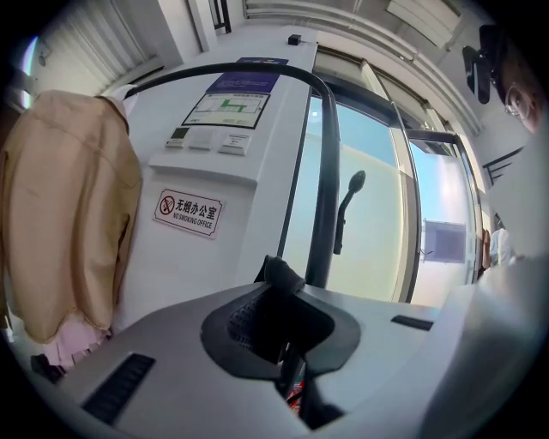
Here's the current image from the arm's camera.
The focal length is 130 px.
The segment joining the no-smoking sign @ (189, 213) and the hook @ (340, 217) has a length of forty-two centimetres.
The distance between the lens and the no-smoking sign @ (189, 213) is thirty-seven centimetres.
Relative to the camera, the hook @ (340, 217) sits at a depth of fourteen centimetres.
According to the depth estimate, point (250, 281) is thirty-one centimetres from the camera.
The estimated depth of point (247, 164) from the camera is thirty-five centimetres.
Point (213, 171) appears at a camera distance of thirty-four centimetres.
